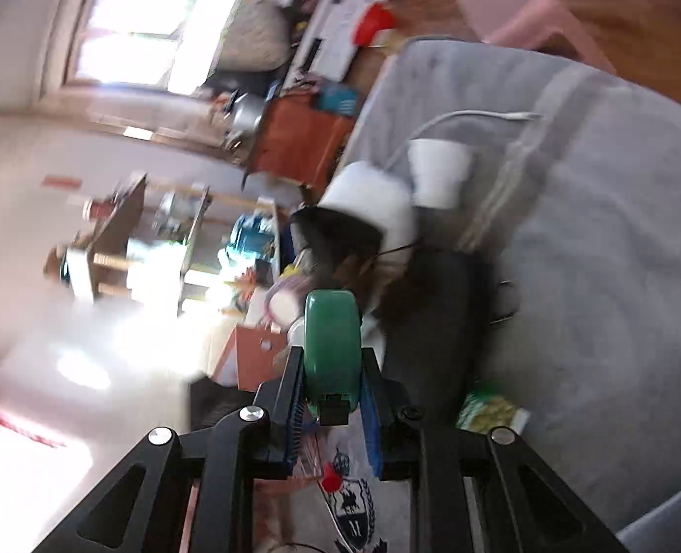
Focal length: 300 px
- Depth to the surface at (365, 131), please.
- 42 cm.
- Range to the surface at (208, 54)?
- 173 cm.
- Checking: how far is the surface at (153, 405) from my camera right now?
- 62 cm.
